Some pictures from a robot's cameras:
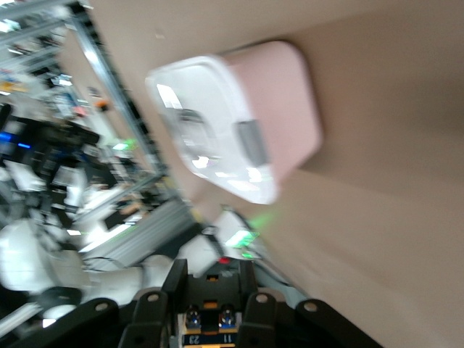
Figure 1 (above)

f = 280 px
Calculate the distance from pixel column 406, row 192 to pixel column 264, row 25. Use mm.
328 mm

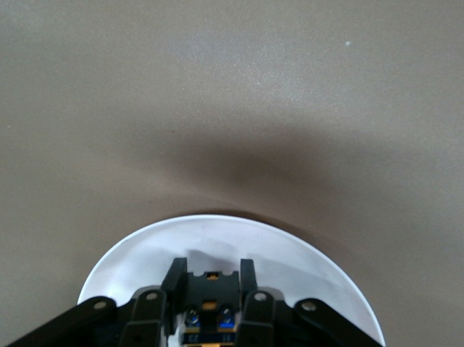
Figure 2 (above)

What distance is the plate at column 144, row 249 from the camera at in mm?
162 mm

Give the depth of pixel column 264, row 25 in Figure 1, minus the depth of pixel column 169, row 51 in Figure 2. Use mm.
289 mm

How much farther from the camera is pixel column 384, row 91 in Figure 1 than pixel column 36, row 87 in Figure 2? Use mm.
173 mm

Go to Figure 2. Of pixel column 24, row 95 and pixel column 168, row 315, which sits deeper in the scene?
Pixel column 24, row 95

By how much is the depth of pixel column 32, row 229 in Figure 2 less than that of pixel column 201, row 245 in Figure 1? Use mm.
816 mm

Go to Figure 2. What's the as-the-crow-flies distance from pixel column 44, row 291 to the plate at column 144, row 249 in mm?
95 mm

